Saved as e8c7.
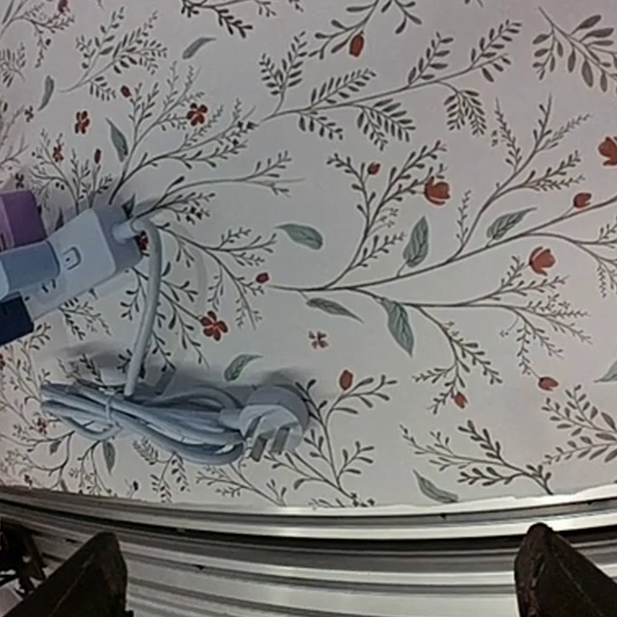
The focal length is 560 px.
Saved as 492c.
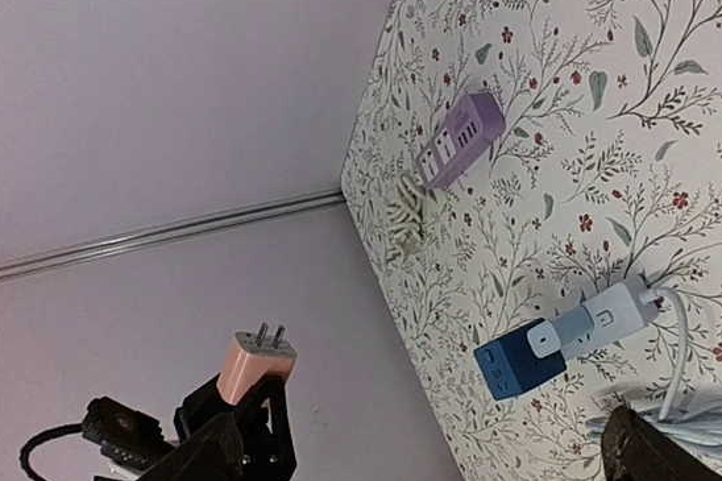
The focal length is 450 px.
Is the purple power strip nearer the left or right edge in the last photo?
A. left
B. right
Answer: B
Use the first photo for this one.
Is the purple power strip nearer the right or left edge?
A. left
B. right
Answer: A
